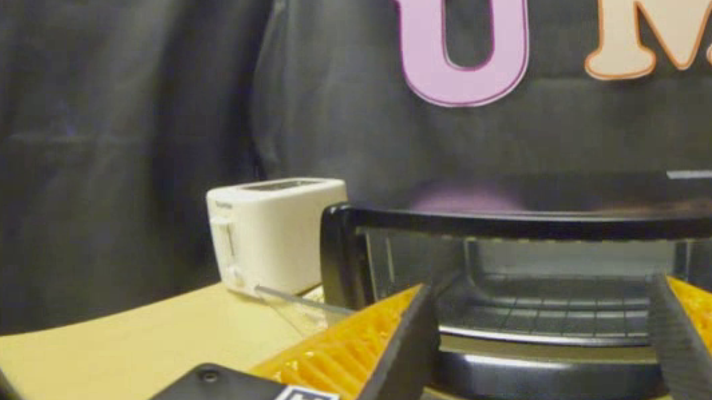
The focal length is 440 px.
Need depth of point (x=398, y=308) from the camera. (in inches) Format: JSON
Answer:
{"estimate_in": 5.6}
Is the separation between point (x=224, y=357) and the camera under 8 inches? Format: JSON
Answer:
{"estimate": false}
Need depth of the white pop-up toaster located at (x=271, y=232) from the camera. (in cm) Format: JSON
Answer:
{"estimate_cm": 56.6}
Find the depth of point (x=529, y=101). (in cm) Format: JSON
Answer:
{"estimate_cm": 66.6}
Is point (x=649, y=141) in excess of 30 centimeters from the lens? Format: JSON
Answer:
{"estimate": true}
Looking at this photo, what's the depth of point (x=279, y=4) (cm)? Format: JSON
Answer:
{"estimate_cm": 93.9}
